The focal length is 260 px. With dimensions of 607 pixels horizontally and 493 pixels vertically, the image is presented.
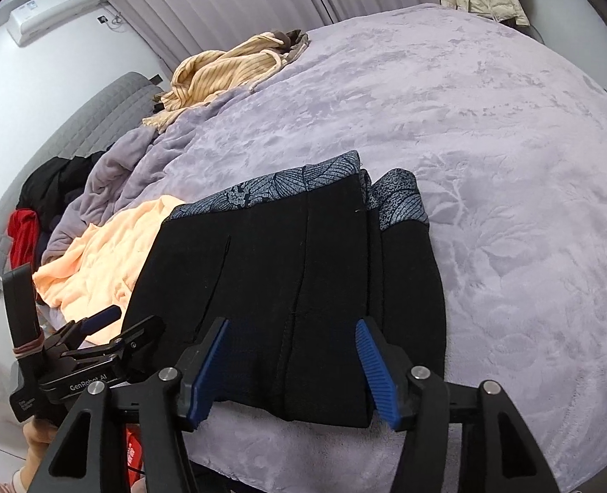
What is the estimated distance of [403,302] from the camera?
0.134 metres

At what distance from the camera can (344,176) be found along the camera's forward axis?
0.183 metres

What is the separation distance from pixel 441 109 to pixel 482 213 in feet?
0.596

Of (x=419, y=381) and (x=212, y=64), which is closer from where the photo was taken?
(x=419, y=381)

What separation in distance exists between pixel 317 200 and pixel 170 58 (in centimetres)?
248.5

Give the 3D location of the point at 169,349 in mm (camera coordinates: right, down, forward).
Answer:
(-108, 83, 179)

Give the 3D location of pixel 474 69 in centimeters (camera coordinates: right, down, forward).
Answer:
(29.2, -30.1, 29.0)

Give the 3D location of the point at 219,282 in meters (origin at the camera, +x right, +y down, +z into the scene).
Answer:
(-0.064, 0.027, 0.191)

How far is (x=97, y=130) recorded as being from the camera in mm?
1049

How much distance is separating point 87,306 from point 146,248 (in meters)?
0.213

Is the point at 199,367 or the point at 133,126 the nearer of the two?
the point at 199,367

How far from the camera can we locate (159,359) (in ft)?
0.581

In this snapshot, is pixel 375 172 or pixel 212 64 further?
pixel 212 64

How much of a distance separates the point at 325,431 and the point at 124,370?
0.145 m

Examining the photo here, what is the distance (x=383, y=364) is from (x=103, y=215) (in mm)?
852

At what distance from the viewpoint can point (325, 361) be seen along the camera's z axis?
0.124 m

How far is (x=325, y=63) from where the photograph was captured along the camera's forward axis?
55.3 centimetres

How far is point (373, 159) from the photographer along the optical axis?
27.3cm

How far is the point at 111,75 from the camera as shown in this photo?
1.219 metres

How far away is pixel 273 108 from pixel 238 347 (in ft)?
1.603

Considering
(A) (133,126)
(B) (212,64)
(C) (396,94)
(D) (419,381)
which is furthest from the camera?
(A) (133,126)

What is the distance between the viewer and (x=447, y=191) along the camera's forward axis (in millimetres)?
201

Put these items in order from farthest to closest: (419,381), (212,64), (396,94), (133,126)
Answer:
(133,126) > (212,64) > (396,94) > (419,381)
